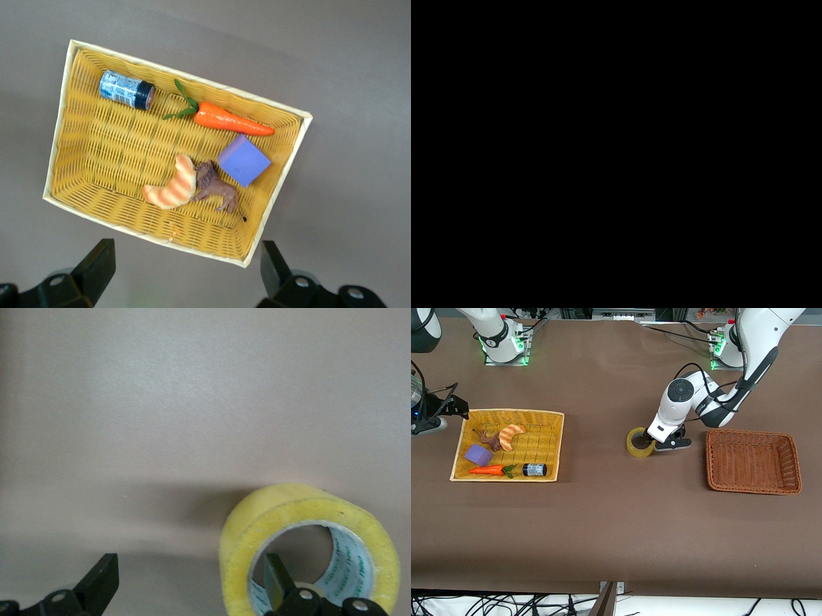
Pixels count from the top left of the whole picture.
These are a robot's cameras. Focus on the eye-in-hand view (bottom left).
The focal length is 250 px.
For the fingertips to meet the tape near (x=282, y=520), what sideways, vertical and forward/back shift is required?
You'd move 55 millimeters right, 30 millimeters up and 14 millimeters back.
